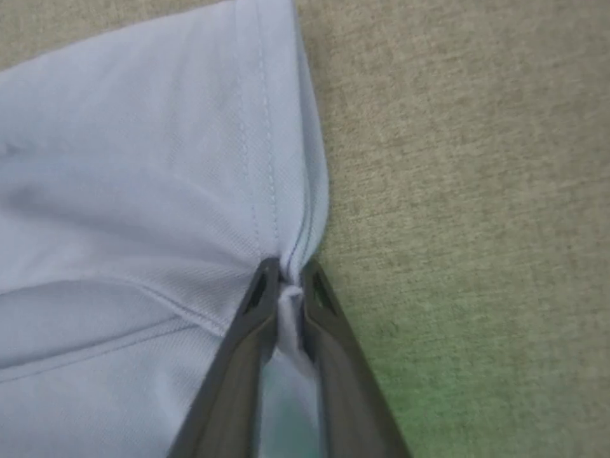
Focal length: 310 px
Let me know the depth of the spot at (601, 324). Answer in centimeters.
The camera is 9.0 cm from the spot at (601, 324).
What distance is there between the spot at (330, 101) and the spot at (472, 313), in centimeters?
Close to 7.7 cm.
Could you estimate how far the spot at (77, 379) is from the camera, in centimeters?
Somewhere near 10.2 cm.
